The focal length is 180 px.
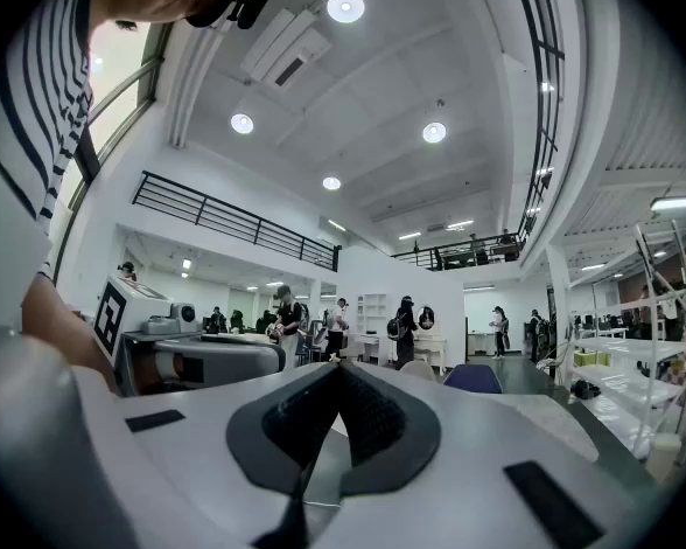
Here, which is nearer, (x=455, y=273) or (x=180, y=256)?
(x=180, y=256)

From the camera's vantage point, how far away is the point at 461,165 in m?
4.52

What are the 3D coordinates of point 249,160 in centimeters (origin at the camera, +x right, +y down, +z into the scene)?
(-272.5, -333.1, 426.5)

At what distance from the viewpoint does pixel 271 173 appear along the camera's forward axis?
4.77 metres

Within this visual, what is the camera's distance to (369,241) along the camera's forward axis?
24.417 feet

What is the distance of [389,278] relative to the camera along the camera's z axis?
494.2 cm

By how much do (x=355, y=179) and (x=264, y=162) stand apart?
10.000ft

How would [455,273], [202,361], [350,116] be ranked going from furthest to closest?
[455,273]
[350,116]
[202,361]

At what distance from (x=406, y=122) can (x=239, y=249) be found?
5.34 meters

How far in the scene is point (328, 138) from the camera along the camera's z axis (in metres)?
4.30

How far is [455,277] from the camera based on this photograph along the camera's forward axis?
16.043 ft

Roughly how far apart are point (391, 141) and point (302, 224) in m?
3.70

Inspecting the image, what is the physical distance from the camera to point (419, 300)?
14.058ft

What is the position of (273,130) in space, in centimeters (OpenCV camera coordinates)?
(-192.3, -404.2, 394.1)

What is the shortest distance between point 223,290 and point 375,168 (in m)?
6.97

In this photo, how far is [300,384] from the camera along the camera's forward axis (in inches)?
3.04

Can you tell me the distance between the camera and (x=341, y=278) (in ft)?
19.51

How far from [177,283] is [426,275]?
793.7 cm

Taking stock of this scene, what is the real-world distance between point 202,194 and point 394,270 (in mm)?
5413

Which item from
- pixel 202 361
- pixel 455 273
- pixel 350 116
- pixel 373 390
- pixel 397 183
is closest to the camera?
pixel 373 390

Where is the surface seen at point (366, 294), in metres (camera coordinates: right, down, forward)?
(0.708, 0.606, 5.171)

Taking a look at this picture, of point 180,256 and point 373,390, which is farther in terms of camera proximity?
point 180,256
